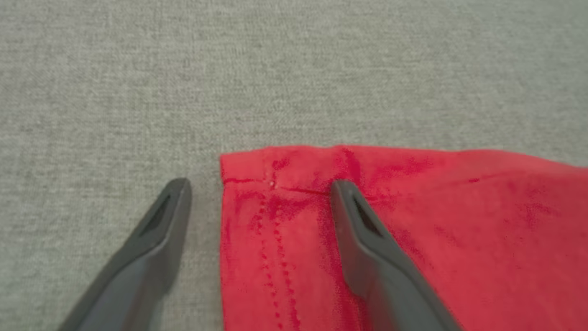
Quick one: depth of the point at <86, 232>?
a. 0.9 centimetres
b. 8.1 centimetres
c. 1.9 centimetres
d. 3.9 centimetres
b. 8.1 centimetres

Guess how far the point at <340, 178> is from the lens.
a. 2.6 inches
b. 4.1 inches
b. 4.1 inches

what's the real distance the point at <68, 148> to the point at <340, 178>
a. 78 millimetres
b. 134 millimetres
a. 78 millimetres

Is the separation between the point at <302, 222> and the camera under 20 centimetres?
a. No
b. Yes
b. Yes

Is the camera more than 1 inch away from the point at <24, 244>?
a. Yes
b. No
a. Yes

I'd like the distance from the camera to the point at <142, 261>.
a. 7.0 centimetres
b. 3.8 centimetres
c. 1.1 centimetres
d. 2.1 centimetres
a. 7.0 centimetres

